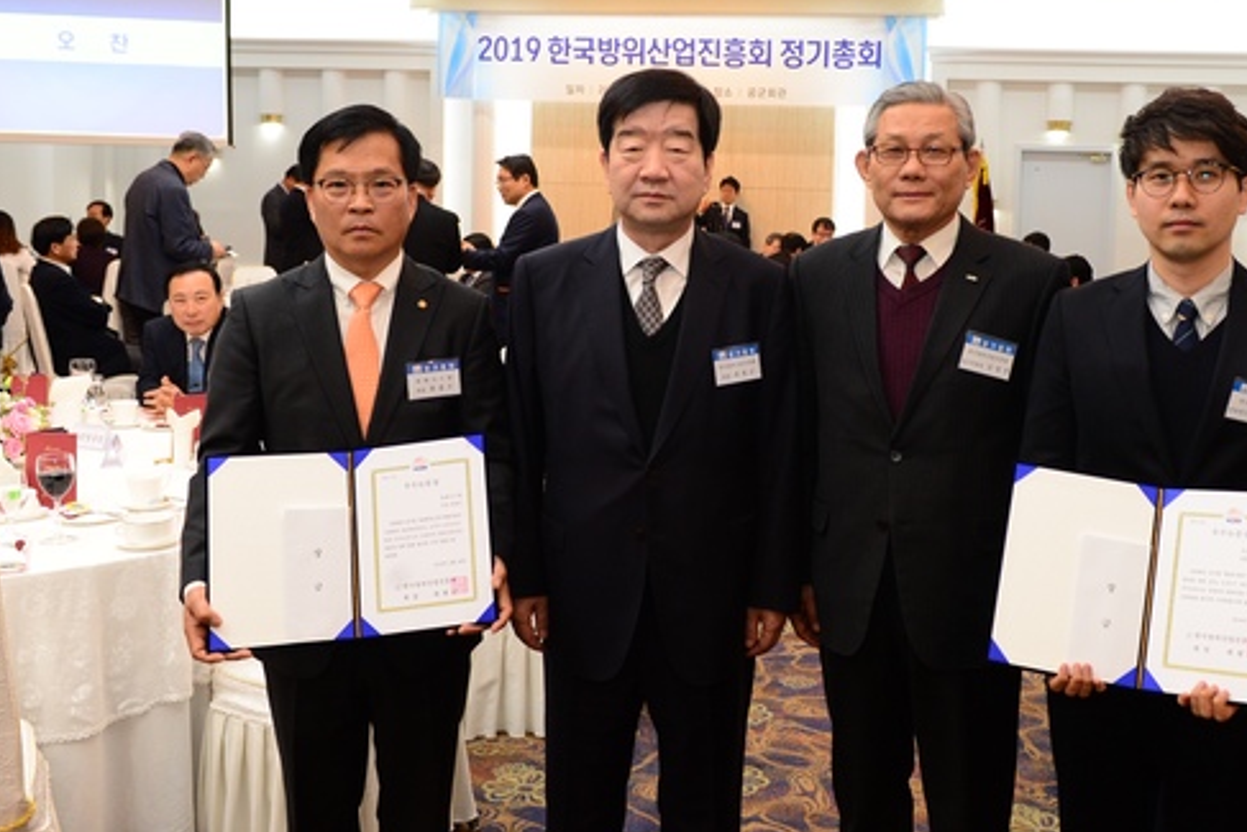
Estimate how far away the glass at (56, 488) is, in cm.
292.7
